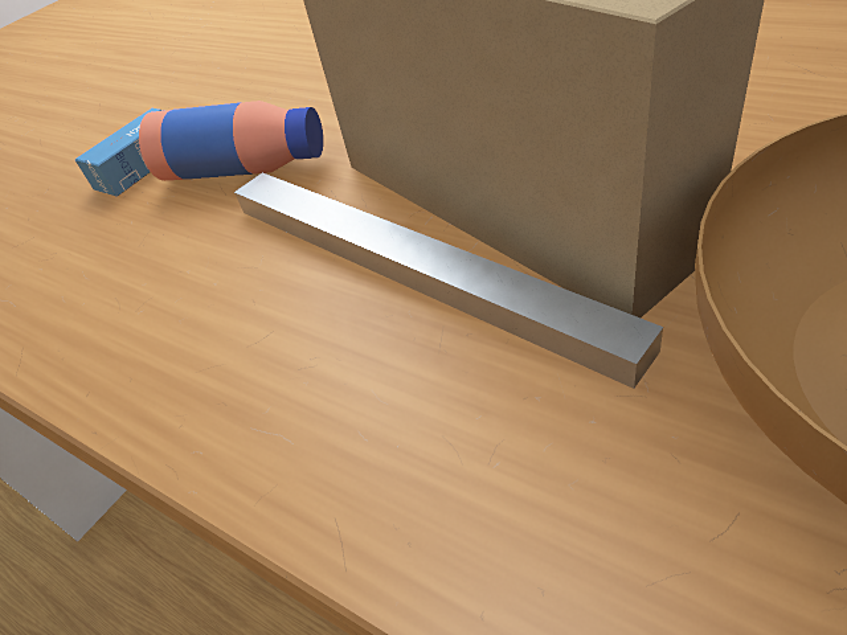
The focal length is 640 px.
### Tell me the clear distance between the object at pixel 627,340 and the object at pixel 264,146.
0.010 metres

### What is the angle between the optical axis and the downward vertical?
46 deg

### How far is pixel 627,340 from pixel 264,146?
0.246 metres

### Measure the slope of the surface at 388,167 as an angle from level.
90 deg

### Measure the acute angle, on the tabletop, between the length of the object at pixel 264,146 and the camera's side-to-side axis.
7 deg

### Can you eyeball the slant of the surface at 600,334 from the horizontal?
0 deg

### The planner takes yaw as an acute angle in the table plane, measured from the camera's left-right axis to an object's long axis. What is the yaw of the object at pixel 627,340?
40 deg

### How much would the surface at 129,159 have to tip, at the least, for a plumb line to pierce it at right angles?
90 deg

